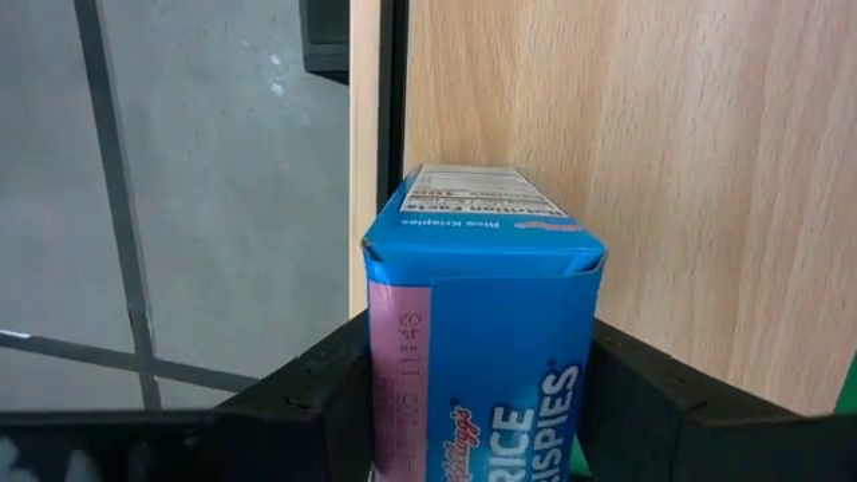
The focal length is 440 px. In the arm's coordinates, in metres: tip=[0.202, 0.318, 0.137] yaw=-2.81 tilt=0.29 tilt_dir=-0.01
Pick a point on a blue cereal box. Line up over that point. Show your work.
Blue cereal box: at (484, 260)
Spot straight below the gripper: (472, 321)
Gap right in the picture: about 0.008 m
Gap up in the picture: about 0.027 m
Picture right, in the arm's axes = (cos(yaw), sin(yaw)) = (cos(-2.81), sin(-2.81)) = (-0.946, -0.326)
Picture up, in the arm's axes = (-sin(yaw), cos(yaw)) = (0.326, -0.946)
Move = gap right * picture right + gap up * picture up = 0.008 * (-0.946, -0.326) + 0.027 * (0.326, -0.946) = (0.001, -0.028) m
New position = tip + move = (0.202, 0.318) + (0.001, -0.028) = (0.203, 0.290) m
Distance to move = sqrt(0.001^2 + (-0.028)^2) = 0.028 m
Lined up to begin with (within 0.02 m)? 0.028 >= 0.02, so no
